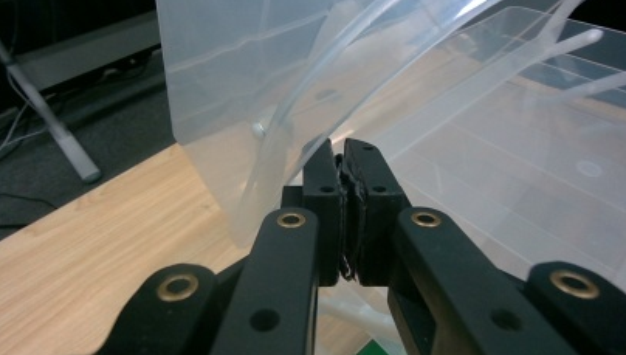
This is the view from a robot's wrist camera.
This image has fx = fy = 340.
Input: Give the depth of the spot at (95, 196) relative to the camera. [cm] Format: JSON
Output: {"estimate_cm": 39.5}
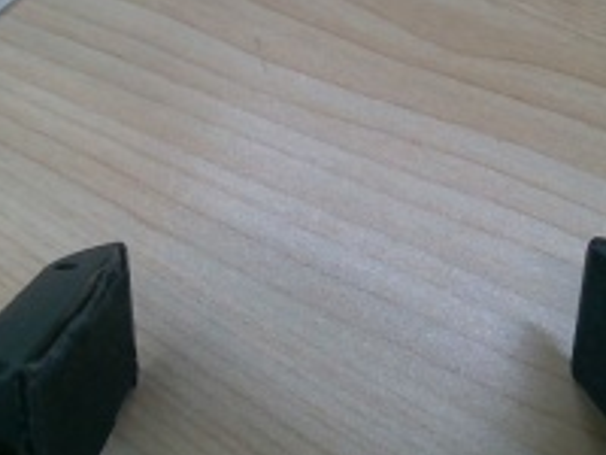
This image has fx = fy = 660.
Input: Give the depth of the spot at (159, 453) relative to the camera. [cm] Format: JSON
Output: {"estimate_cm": 10.2}
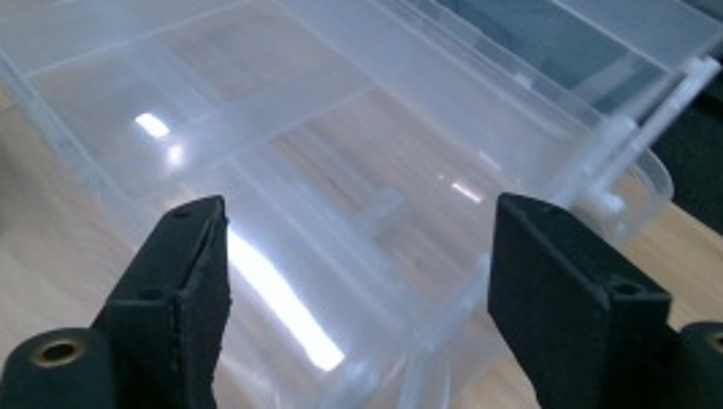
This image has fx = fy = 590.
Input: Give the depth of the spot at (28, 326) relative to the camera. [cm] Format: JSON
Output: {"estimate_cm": 26.9}
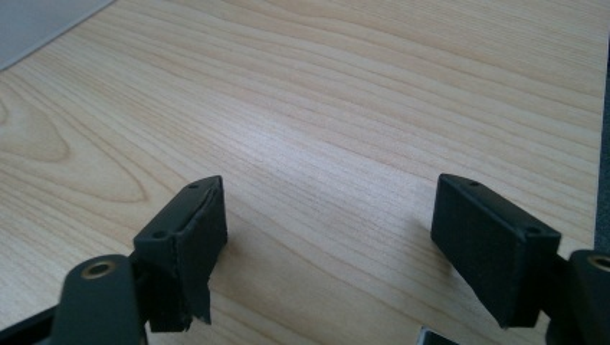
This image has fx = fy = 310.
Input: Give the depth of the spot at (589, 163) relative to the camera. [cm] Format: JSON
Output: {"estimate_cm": 12.4}
